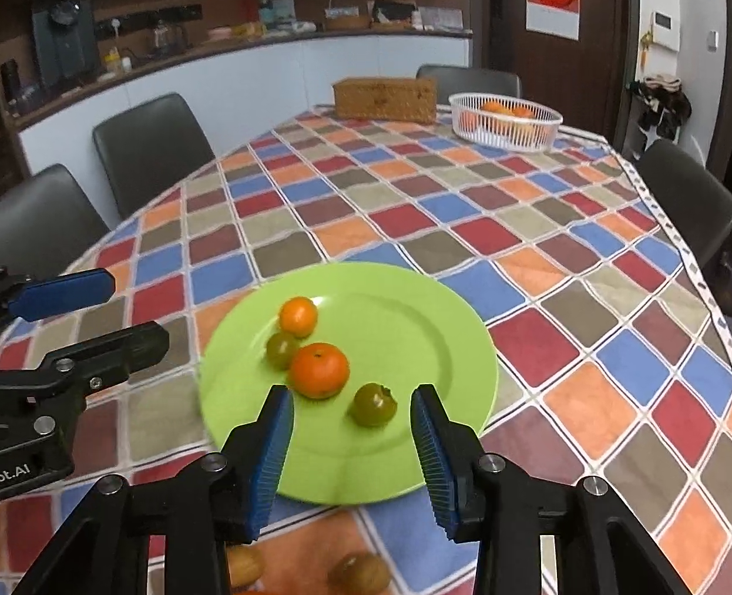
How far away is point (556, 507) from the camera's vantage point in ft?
0.216

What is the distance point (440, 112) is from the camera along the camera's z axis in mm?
895

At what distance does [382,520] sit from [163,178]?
3.535 ft

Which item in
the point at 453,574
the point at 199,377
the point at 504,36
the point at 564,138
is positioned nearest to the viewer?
the point at 453,574

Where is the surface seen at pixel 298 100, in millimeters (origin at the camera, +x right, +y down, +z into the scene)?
(-355, -1053, 1712)

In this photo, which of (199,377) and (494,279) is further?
(494,279)

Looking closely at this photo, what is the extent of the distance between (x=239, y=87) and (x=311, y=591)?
1619 millimetres

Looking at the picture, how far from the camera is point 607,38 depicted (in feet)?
4.475

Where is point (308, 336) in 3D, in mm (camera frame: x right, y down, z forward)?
(-47, 32, 292)

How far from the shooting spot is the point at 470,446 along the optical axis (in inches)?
3.51

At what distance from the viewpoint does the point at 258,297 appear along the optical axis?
12.20 inches

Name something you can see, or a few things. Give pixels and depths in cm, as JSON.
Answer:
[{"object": "plate", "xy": [441, 303], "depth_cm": 30.0}]

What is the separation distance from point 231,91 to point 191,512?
1.560 m

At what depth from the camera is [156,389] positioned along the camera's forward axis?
0.257 m

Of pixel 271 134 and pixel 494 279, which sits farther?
pixel 271 134

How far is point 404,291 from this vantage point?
31.5cm

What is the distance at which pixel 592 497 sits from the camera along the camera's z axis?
2.47 inches

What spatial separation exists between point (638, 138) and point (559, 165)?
155.0cm
